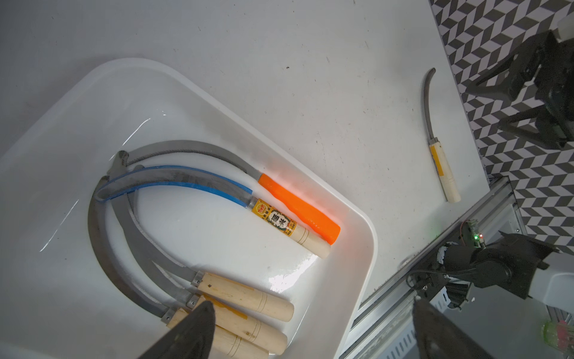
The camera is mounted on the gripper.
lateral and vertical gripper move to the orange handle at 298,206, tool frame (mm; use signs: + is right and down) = -5, 64
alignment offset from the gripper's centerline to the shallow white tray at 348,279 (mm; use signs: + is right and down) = 64, 147
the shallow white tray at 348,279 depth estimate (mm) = 287
